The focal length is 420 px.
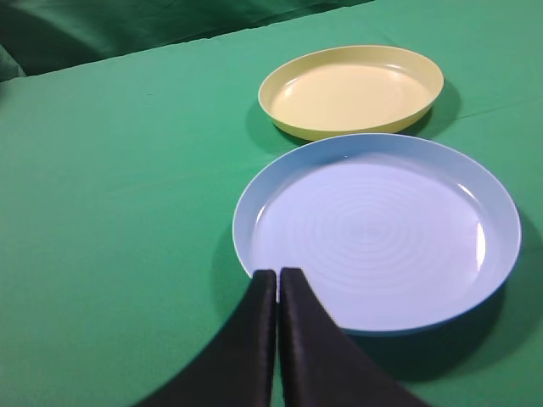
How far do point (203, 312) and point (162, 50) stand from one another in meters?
0.519

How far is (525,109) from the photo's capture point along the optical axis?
41.2cm

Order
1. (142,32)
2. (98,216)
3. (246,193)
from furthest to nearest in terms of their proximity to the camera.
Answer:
(142,32) → (98,216) → (246,193)

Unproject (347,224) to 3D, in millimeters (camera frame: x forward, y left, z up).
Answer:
(322, -59, -27)

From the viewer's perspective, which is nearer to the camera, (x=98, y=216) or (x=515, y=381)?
(x=515, y=381)

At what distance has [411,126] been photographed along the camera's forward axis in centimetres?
41.6

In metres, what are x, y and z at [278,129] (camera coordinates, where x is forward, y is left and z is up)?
(0.452, -0.008, 0.065)

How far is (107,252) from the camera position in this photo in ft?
1.134

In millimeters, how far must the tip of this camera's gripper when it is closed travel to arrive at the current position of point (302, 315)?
32

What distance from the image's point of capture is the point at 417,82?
1.544ft

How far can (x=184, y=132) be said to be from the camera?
47.4 cm

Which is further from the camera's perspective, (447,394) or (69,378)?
(69,378)

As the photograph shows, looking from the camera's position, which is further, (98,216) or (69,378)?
(98,216)

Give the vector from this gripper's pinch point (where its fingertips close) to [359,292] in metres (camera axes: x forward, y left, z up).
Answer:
(0.155, -0.056, -0.036)

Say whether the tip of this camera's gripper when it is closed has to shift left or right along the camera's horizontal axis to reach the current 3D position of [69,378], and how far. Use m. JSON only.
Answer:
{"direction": "left", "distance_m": 0.129}

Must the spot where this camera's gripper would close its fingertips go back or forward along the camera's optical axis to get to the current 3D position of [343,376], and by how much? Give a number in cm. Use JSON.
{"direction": "back", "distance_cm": 5.2}

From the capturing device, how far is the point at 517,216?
269 millimetres

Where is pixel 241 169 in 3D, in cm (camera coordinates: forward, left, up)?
(40.7, 3.0, 2.0)

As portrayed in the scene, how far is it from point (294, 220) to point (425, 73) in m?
0.253

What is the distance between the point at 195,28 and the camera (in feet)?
2.491

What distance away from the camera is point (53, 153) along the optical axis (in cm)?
47.9

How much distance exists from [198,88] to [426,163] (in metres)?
0.328

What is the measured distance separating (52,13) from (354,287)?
2.332 feet

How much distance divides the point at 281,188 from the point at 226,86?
0.801 feet

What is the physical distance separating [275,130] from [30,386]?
30.9 centimetres

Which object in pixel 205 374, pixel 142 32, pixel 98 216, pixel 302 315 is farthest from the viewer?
pixel 142 32

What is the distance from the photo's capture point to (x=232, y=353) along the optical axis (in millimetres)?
75
